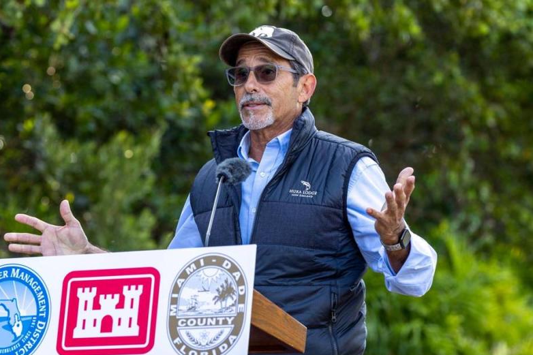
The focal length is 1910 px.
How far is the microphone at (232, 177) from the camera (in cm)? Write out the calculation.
Opposite edges: (250, 165), (204, 243)
Real size across the line of sight: about 28.5 cm
Size in pixels = sqrt((250 - 204)^2 + (243 - 165)^2) = 91 px
Distance from the camera = focal length * real size / size in pixels = 1910 * 28.5 / 91 = 598.2 cm
